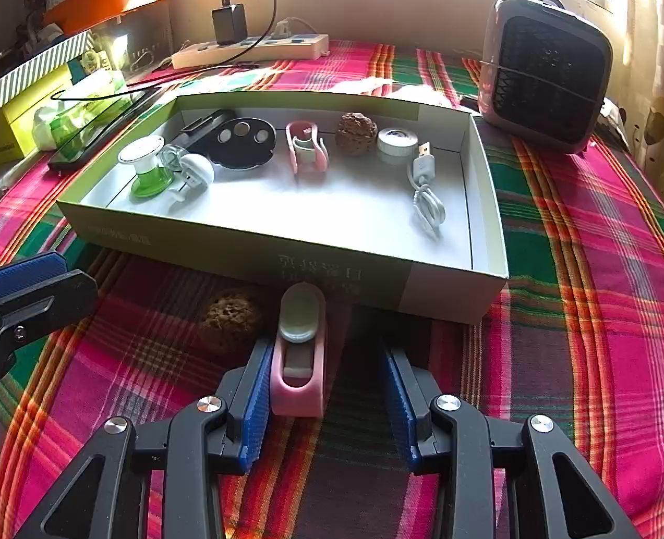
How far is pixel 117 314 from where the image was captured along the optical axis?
0.138m

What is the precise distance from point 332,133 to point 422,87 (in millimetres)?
161

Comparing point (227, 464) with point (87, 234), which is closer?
point (227, 464)

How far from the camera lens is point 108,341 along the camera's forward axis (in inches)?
5.06

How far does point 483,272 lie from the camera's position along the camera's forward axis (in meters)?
0.106

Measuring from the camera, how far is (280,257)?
0.125 meters

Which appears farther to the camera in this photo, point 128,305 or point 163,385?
point 128,305

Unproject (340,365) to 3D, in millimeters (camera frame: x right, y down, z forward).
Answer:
(4, 39, 126)

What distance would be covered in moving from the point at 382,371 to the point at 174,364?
88 millimetres

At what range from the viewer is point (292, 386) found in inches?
4.02

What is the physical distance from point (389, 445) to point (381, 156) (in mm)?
168

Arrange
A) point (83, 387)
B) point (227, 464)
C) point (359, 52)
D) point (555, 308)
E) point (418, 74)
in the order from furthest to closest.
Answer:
1. point (359, 52)
2. point (418, 74)
3. point (555, 308)
4. point (83, 387)
5. point (227, 464)

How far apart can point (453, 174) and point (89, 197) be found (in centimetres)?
24.5

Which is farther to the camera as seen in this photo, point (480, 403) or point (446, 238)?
point (446, 238)

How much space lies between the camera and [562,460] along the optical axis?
0.053 metres

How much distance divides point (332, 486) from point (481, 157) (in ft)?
0.571

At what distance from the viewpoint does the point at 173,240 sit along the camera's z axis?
5.30 inches

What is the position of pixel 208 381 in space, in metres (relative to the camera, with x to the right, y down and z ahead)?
(-0.051, 0.047, 0.120)

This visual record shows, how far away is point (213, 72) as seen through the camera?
366 mm

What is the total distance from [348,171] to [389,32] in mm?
439

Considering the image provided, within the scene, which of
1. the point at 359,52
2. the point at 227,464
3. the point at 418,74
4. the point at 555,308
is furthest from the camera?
the point at 359,52

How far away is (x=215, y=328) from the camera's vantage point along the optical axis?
0.111 m

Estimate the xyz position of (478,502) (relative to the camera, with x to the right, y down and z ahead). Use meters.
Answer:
(0.029, 0.046, 0.046)
